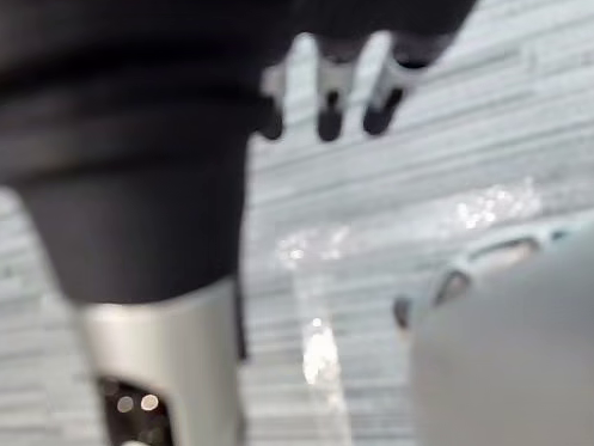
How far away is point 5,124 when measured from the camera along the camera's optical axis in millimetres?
43

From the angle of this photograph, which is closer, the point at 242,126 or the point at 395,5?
the point at 242,126

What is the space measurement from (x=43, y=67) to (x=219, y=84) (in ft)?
0.067

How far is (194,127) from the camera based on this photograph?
0.045 m

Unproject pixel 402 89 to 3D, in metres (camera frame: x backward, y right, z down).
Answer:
(-0.151, 0.043, -0.055)

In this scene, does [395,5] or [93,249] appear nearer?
[93,249]

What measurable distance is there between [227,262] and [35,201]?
0.028 m

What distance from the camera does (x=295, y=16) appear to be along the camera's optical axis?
56mm

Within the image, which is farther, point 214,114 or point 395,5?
point 395,5

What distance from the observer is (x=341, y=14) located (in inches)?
2.91

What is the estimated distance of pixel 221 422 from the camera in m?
0.060

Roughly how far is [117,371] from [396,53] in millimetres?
116

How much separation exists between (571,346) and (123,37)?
178 millimetres

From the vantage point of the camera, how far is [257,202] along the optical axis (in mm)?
560

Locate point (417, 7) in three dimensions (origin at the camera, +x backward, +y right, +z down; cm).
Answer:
(-7.7, 2.5, -4.5)

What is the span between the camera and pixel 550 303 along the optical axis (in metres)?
0.167

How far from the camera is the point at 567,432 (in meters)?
0.139

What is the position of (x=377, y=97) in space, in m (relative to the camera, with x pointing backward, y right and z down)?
(-0.164, 0.035, -0.056)

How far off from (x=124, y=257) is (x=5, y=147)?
0.82 inches

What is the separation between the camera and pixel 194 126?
45 mm

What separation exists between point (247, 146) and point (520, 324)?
169mm
